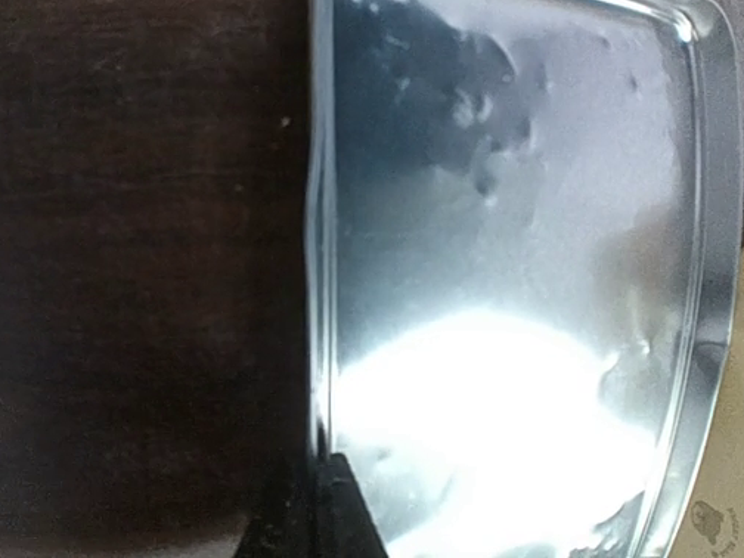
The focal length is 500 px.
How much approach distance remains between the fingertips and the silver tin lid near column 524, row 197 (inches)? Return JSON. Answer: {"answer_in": 1}
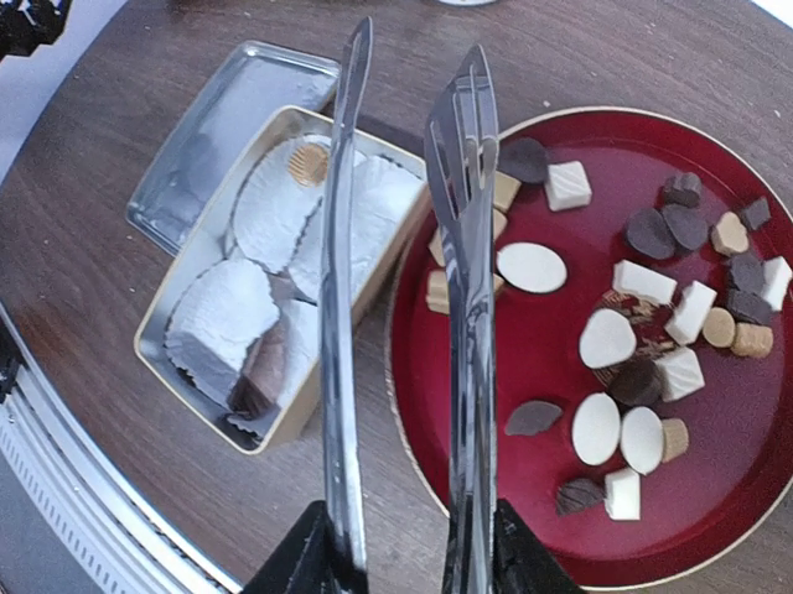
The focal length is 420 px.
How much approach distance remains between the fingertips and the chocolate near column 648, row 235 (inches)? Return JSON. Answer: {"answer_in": 6}
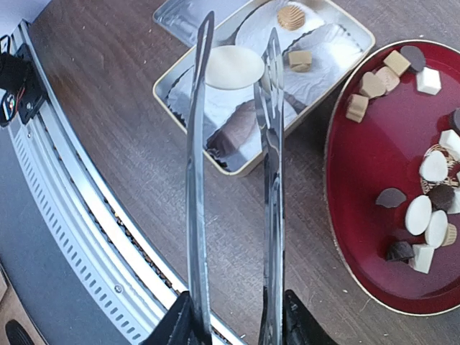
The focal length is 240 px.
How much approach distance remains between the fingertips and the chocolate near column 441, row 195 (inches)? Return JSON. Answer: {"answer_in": 4}
